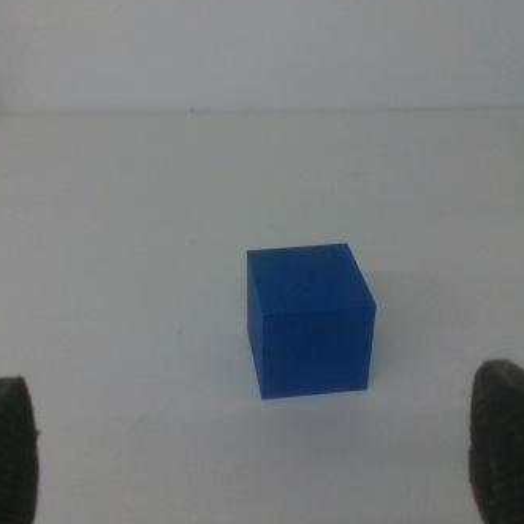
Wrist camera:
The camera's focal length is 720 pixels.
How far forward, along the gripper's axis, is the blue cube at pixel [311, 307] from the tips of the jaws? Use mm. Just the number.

177

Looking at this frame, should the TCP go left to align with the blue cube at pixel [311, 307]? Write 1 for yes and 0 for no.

0

